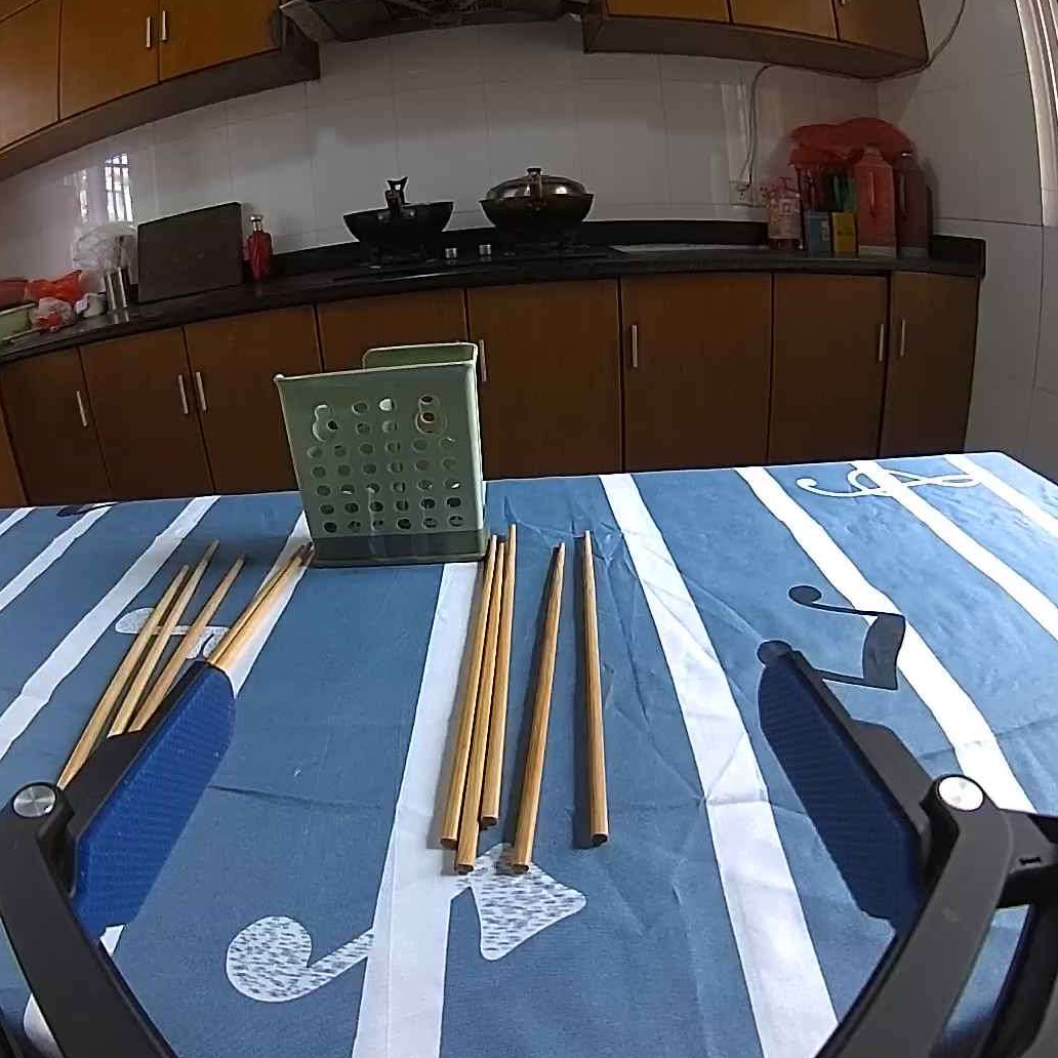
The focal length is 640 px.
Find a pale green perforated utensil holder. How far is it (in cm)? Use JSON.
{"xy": [388, 438], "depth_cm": 41.3}
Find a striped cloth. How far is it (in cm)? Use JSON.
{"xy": [644, 988], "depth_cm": 16.0}
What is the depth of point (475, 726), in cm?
28.8
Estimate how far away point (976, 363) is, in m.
1.532
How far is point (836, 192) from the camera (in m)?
1.749
